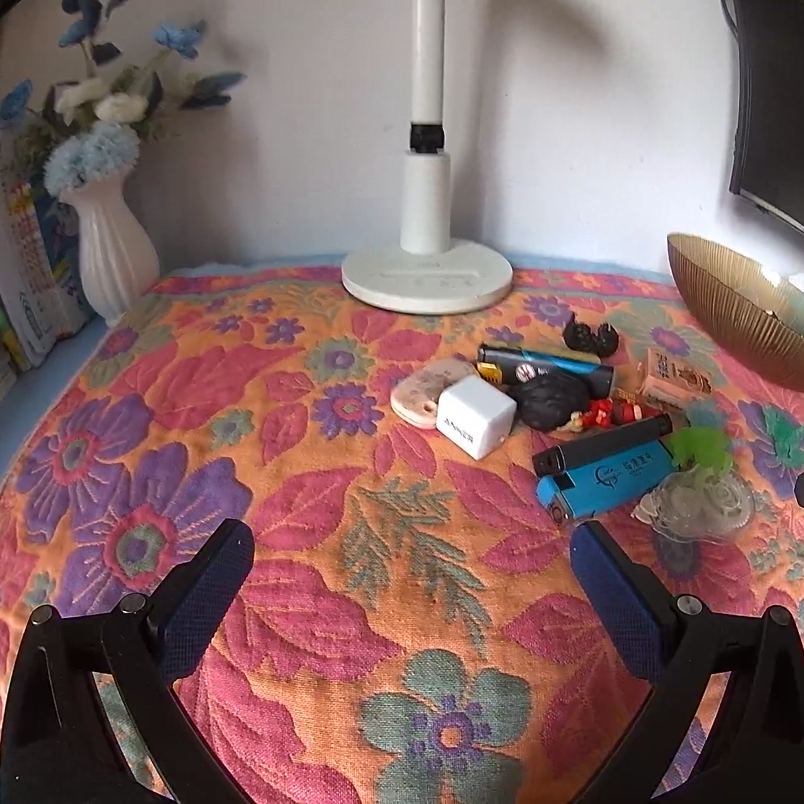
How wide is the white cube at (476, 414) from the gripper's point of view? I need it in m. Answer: 0.038 m.
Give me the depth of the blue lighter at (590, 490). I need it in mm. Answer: 153 mm.
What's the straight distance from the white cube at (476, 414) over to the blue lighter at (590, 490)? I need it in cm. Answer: 6.2 cm.
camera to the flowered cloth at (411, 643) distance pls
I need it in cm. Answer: 11.9 cm.
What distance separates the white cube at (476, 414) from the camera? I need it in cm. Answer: 16.9 cm.
